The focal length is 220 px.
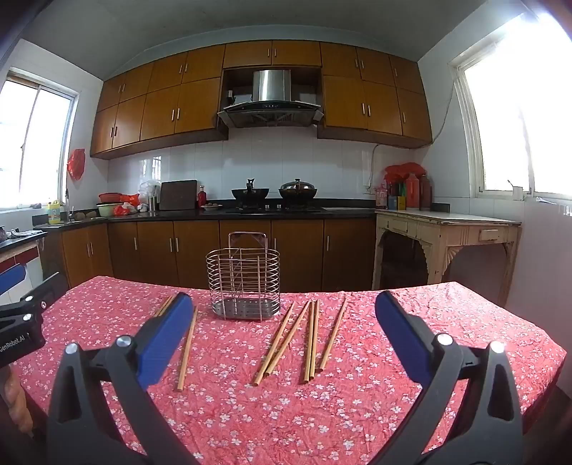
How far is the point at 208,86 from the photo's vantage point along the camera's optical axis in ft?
5.074

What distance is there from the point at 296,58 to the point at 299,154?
3.130 feet

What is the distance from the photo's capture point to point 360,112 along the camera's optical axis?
1.607m

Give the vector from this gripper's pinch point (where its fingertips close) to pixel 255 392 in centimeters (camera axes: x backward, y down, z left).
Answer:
(-9.7, 16.8, 3.9)

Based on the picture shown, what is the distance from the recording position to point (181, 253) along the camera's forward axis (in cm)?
155.4

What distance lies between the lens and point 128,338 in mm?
61

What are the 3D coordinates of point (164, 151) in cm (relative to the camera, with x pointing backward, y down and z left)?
(-198.8, -87.8, 128.9)

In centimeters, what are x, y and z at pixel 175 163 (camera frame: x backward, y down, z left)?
(-200.9, -73.1, 114.2)

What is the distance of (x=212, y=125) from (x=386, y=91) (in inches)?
63.15

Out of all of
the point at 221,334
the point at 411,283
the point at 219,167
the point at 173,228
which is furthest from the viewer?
the point at 219,167

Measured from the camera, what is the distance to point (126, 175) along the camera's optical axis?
200.5 centimetres

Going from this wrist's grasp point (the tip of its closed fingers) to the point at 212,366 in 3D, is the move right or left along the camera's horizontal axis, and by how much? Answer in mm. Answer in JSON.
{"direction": "left", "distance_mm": 109}

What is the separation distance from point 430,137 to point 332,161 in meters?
1.057

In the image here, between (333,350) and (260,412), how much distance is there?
0.166 meters

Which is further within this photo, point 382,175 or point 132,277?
point 382,175

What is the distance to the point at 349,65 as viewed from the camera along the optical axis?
5.022 feet

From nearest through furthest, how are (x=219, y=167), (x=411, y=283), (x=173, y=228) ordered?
(x=411, y=283), (x=173, y=228), (x=219, y=167)

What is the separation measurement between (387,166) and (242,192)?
1.494 meters

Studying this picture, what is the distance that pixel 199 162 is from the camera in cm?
201.4

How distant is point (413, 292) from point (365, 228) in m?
1.080

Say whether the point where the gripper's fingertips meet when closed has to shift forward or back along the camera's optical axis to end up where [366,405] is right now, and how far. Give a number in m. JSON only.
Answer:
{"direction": "forward", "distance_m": 0.064}

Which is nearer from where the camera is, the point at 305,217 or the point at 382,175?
the point at 305,217

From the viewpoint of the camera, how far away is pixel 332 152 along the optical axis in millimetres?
2019

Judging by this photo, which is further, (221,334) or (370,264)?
(370,264)

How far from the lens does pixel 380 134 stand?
1705 millimetres

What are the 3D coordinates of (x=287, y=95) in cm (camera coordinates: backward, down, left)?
(-164.5, -120.1, -2.1)

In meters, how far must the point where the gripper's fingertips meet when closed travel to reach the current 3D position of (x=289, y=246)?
1.439
